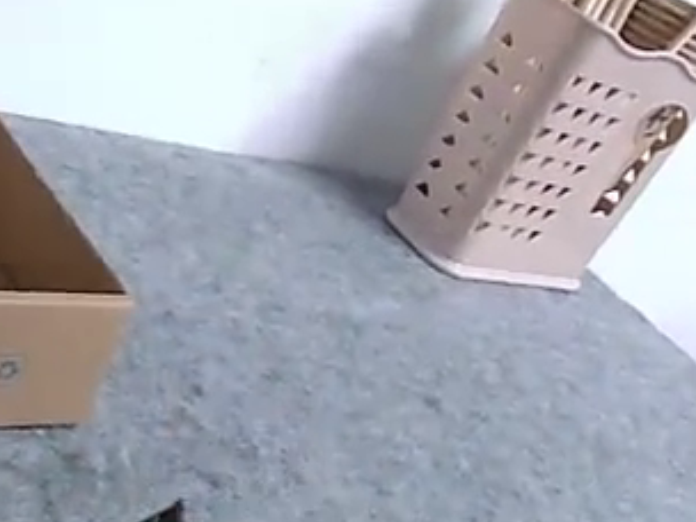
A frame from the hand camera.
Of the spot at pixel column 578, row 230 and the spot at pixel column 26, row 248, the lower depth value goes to the spot at pixel column 26, row 248.
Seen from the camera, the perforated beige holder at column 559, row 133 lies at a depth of 61cm.
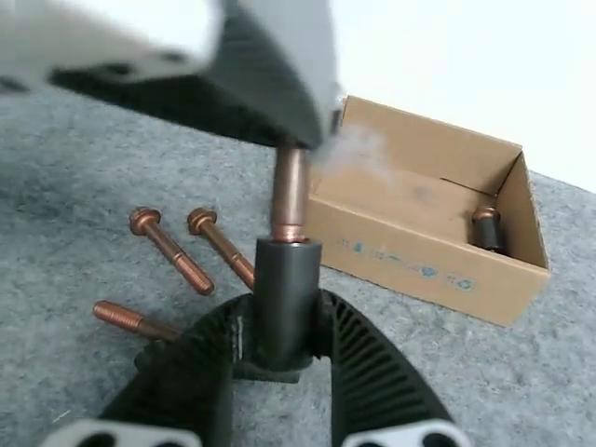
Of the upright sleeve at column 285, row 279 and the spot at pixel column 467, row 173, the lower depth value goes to the upright sleeve at column 285, row 279.
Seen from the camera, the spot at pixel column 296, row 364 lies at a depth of 12cm.
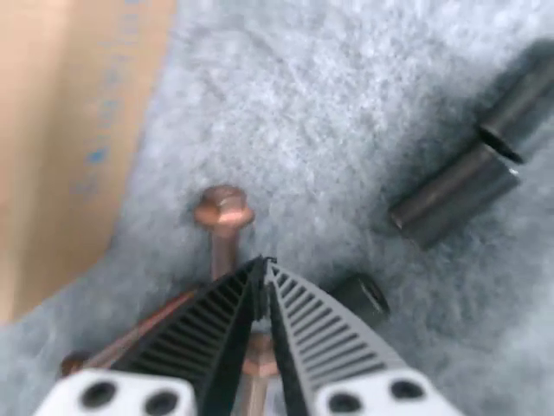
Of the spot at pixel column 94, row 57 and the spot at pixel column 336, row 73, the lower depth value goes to the spot at pixel column 94, row 57.
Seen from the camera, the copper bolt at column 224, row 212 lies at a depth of 12cm.
